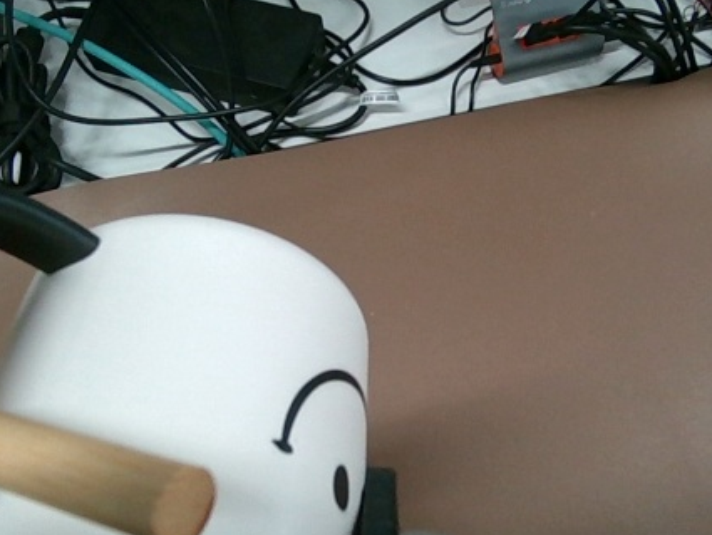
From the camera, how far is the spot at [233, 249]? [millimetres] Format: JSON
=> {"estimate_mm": 138}
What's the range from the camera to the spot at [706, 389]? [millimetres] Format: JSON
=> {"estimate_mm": 419}
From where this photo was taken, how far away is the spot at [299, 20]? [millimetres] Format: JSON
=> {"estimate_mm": 545}
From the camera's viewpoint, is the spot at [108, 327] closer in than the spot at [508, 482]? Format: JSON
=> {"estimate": true}
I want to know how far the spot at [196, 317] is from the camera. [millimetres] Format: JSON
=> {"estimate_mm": 126}
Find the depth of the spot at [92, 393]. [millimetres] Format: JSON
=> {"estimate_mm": 113}
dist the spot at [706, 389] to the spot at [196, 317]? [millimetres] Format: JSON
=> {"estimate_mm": 402}
